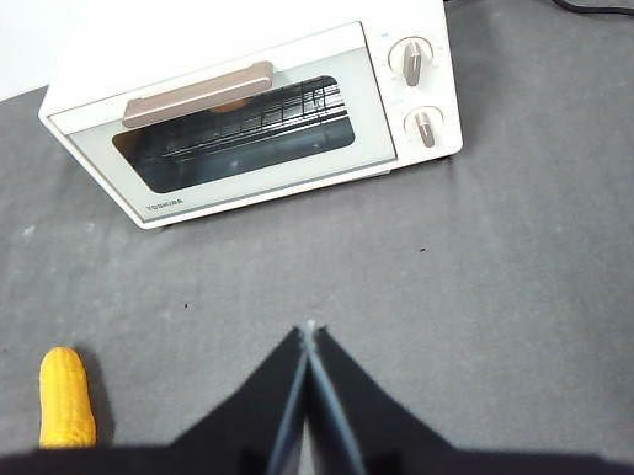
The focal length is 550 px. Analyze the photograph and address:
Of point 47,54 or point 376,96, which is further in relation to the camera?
point 47,54

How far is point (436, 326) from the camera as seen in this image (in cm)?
48.1

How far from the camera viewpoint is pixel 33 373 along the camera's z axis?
0.575m

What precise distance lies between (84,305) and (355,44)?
402mm

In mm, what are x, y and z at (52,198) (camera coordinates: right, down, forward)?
(-351, -52, 736)

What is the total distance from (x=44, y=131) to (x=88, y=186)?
0.180 m

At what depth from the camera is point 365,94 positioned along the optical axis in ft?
1.606

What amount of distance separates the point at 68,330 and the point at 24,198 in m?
0.255

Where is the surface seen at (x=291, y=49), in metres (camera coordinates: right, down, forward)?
(-0.021, -0.153, 0.449)

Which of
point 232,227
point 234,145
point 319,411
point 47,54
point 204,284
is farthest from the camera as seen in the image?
point 47,54

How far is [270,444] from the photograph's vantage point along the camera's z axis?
8.0 cm

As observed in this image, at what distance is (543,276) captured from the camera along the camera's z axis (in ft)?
1.575

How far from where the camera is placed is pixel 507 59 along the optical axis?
646 mm

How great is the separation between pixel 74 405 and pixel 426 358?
31.5 centimetres

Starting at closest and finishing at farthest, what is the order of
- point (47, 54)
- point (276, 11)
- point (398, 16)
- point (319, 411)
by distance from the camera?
point (319, 411) → point (398, 16) → point (276, 11) → point (47, 54)

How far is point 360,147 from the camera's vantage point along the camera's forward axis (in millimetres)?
543

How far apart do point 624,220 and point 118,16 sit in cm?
50.6

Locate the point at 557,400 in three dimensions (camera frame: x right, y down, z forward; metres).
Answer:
(0.179, 0.122, 0.419)

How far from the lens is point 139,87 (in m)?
0.465

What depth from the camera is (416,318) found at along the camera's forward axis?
1.610 ft

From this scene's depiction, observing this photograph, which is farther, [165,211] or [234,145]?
[165,211]

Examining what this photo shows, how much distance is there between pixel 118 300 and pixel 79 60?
24.9cm

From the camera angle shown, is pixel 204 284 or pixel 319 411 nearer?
pixel 319 411
